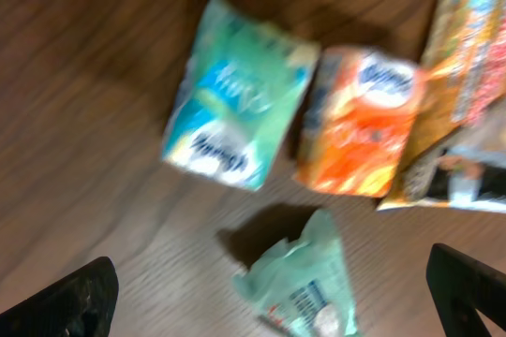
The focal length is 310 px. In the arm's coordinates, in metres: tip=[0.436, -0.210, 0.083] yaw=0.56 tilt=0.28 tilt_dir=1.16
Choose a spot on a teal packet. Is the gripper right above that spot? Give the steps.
Teal packet: at (251, 64)
Where the gripper would land: (230, 188)
Error right in the picture ≈ 0.006 m
Error up in the picture ≈ 0.067 m
Picture right, in the arm's axes = (cos(yaw), sin(yaw)) = (cos(0.56), sin(0.56)) = (0.847, 0.531)
Picture up, in the arm's axes = (-sin(yaw), cos(yaw)) = (-0.531, 0.847)
Move = error right × picture right + error up × picture up = 0.006 × (0.847, 0.531) + 0.067 × (-0.531, 0.847) = (-0.030, 0.060) m
Goal = tip + move = (0.436, -0.210) + (-0.030, 0.060) = (0.406, -0.150) m
Length of the move = √((-0.030)² + 0.060²) = 0.067 m
Lined up (within 0.02 m)? 0.067 ≥ 0.02, so no
